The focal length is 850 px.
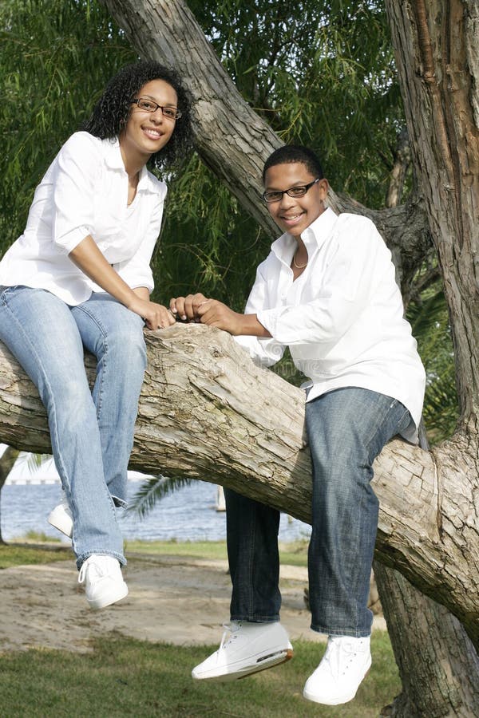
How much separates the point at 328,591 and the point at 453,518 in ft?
1.93

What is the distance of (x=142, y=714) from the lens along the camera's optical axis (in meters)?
6.20

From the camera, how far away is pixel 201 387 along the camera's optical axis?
9.11ft

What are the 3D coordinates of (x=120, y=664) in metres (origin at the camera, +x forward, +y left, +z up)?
(7.32, 1.02, -2.64)

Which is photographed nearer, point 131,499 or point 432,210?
point 432,210

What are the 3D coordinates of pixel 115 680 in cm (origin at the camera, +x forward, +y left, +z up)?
(685, 100, -260)

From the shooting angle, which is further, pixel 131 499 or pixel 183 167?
pixel 131 499

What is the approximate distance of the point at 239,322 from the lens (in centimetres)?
298

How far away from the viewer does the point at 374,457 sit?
2.85 metres

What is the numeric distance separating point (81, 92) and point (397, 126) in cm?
239

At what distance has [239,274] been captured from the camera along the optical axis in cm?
641

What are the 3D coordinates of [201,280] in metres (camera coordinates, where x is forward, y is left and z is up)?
(6.20, 0.28, 0.58)

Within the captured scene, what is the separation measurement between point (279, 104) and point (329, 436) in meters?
3.70

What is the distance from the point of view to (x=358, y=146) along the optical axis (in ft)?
19.8

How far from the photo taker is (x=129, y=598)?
1009 cm

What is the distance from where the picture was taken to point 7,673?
261 inches

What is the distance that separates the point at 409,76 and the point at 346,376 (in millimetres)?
1240

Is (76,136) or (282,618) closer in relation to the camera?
(76,136)

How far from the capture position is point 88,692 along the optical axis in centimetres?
646

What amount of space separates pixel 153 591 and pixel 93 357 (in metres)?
8.29

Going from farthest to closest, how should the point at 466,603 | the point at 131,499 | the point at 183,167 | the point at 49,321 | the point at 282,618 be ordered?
the point at 131,499
the point at 282,618
the point at 183,167
the point at 466,603
the point at 49,321

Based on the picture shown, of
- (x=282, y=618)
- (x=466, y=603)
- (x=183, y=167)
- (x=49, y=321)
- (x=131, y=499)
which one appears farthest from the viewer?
(x=131, y=499)

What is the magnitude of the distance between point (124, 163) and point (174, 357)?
0.79 metres
